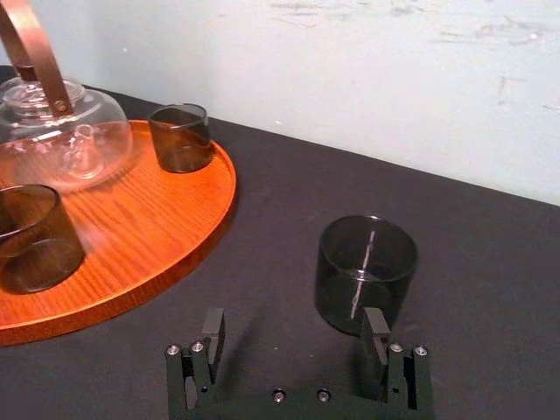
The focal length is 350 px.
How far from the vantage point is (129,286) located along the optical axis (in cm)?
24.8

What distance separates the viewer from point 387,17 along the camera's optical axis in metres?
0.360

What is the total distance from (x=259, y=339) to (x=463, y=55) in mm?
336

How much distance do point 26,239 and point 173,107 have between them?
0.767 ft

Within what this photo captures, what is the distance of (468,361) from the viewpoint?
22.5 cm

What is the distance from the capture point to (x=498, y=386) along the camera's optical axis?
21.2cm

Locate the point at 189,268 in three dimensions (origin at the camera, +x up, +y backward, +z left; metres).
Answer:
(-0.043, -0.283, 0.076)

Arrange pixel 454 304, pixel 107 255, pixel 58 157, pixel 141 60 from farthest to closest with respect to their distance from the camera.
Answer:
1. pixel 141 60
2. pixel 58 157
3. pixel 107 255
4. pixel 454 304

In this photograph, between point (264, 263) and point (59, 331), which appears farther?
point (264, 263)

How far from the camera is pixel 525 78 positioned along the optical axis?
1.087 ft

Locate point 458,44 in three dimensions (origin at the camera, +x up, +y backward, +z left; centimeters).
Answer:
(17.2, -34.2, -17.7)

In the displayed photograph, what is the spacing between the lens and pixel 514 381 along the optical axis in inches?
8.47

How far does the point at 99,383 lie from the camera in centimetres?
21.2

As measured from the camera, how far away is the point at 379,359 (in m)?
0.151

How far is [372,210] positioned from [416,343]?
0.150m

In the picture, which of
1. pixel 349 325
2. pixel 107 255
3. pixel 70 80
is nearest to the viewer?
pixel 349 325

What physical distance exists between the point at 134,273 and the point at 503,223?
0.347m

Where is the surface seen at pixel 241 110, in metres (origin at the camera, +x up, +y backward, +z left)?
(0.158, -0.520, 0.062)

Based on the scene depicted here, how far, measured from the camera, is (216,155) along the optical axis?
0.431 metres

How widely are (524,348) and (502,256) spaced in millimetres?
94

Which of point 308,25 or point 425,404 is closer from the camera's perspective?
point 425,404

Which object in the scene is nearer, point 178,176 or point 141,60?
point 178,176

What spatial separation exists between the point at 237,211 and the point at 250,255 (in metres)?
0.067
